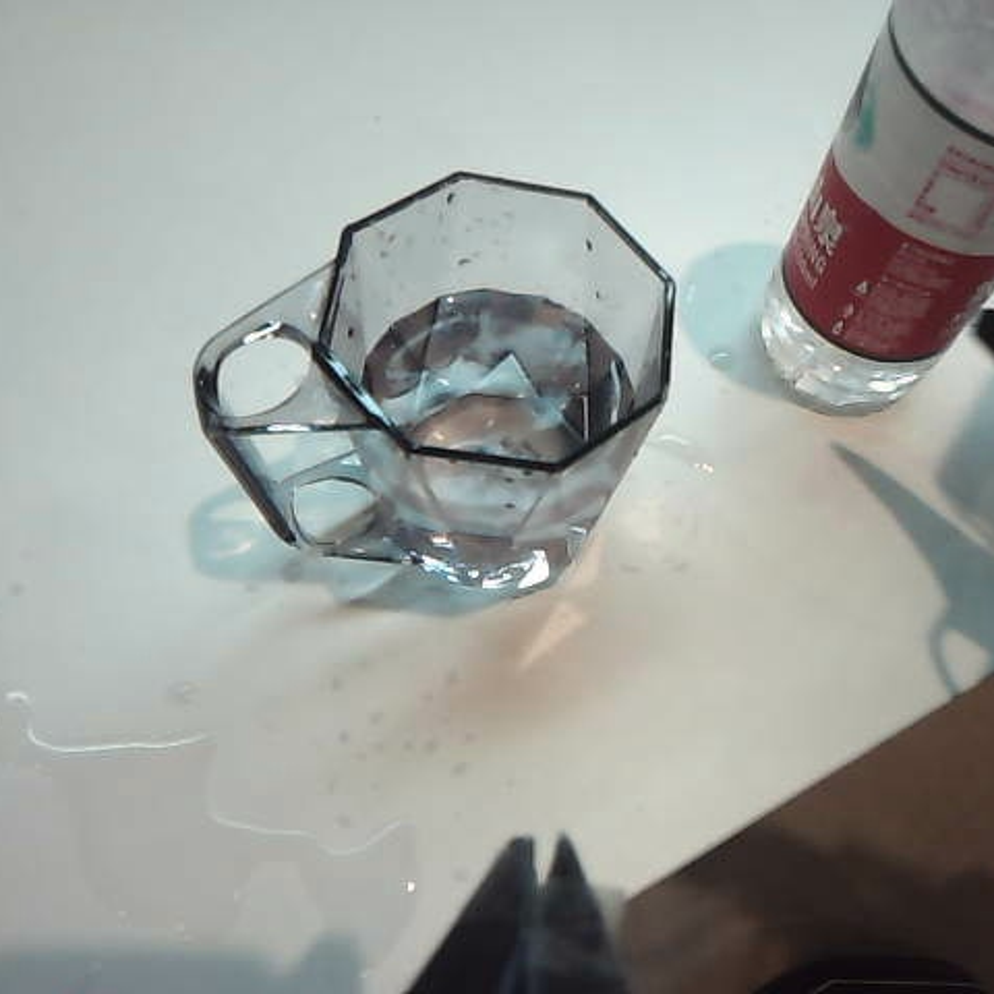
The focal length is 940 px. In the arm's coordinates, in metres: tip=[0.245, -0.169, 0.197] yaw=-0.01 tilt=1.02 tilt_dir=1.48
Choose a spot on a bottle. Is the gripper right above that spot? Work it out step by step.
Bottle: at (926, 208)
Spot straight below the gripper: (507, 965)
Error right in the picture ~ 0.092 m
Error up in the picture ~ 0.175 m
Picture right, in the arm's axes = (cos(yaw), sin(yaw)) = (cos(-0.01), sin(-0.01)) = (1.000, -0.010)
Picture up, in the arm's axes = (-sin(yaw), cos(yaw)) = (0.010, 1.000)
Move = error right * picture right + error up * picture up = 0.092 * (1.000, -0.010) + 0.175 * (0.010, 1.000) = (0.094, 0.174) m
Goal = tip + move = (0.245, -0.169) + (0.094, 0.174) = (0.339, 0.005) m
Length of the move = sqrt(0.094**2 + 0.174**2) = 0.198 m
Lined up (within 0.02 m)? 0.198 >= 0.02, so no
